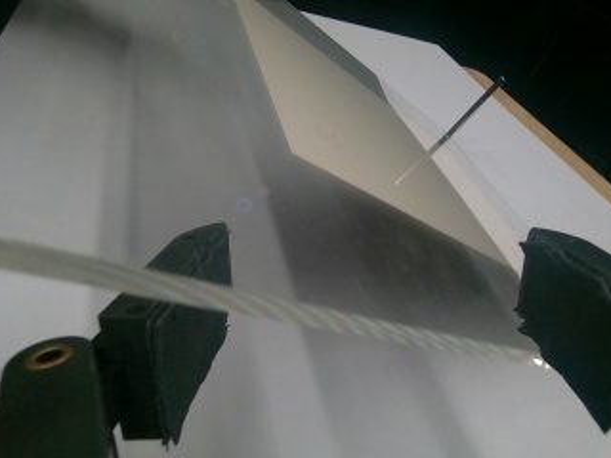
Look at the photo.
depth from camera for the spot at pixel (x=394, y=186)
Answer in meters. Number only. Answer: 0.29
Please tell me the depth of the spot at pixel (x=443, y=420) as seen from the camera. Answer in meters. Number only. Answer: 0.17
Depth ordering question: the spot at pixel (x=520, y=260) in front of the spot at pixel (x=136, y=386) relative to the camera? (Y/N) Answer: N
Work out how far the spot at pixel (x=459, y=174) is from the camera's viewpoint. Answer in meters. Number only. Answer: 0.34
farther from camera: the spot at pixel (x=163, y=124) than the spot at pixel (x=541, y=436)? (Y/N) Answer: Y
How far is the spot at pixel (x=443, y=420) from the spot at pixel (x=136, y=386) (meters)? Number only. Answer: 0.15
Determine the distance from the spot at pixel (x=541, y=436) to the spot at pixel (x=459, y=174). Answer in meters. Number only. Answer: 0.21
